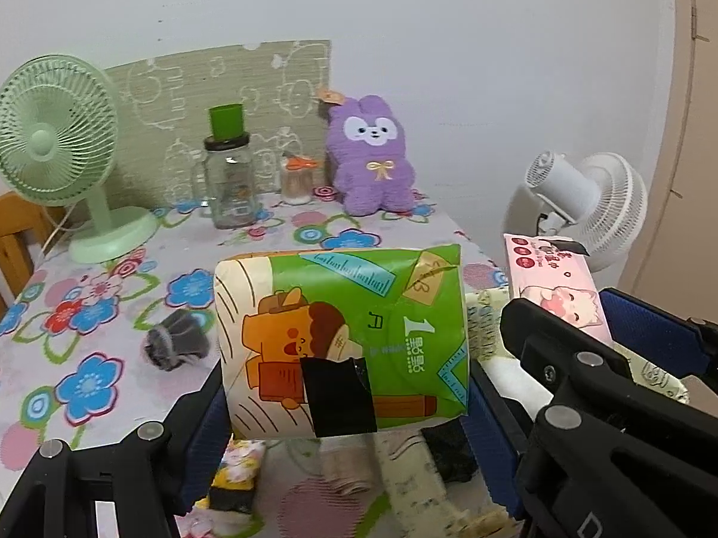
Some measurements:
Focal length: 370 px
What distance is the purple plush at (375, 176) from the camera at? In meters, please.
0.566 meters

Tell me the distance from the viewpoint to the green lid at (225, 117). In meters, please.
0.474 meters

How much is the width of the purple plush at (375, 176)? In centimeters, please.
12.0 centimeters

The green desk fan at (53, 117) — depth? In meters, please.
0.315 meters

